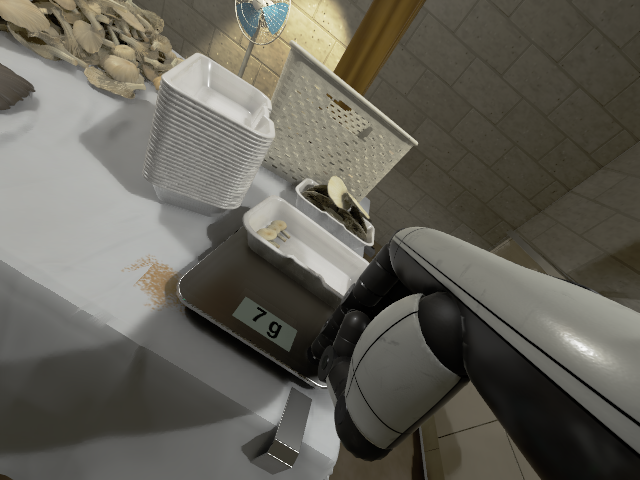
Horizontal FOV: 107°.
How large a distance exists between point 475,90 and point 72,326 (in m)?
2.35

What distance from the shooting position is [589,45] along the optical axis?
4.932ft

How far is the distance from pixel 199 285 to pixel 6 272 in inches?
4.64

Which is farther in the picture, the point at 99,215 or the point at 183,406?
the point at 99,215

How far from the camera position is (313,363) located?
0.708 ft

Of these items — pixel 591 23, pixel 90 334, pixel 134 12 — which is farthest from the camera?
pixel 591 23

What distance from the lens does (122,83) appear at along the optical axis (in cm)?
37.2

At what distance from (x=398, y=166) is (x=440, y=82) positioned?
651 mm

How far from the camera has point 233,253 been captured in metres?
0.25

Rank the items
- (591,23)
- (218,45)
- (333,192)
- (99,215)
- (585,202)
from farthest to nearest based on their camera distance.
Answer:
(218,45) > (585,202) > (591,23) > (333,192) > (99,215)

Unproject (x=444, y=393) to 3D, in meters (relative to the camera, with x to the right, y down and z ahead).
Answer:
(0.047, 0.058, 0.089)

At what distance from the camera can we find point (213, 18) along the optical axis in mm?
1889

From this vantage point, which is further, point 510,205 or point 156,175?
point 510,205

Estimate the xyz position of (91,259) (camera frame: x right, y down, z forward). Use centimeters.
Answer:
(-18.3, 1.6, 18.9)

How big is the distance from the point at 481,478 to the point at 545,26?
2456mm

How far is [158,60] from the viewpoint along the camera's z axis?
0.48 m

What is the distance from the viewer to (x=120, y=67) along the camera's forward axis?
37.8cm

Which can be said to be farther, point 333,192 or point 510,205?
point 510,205

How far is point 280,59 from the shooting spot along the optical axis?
191.6 centimetres

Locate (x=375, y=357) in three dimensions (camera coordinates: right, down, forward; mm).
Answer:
(23, 49, 99)

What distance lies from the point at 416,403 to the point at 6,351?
10.97 inches

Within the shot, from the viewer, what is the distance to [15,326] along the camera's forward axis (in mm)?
166

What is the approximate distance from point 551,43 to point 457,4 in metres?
0.66
